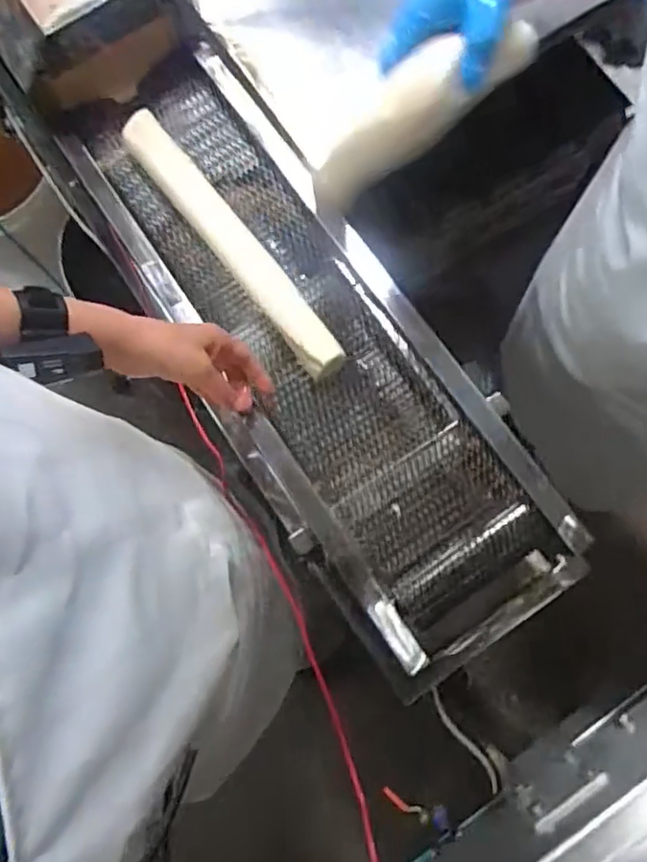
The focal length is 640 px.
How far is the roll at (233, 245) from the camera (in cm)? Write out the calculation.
Edge pixels: (131, 118), (333, 369)
True size ≈ 35.7 cm
Size in pixels = sqrt((333 - 131)^2 + (369 - 118)^2) = 322 px
Depth = focal length * true size / size in pixels = 640 * 35.7 / 322 = 71.0 cm
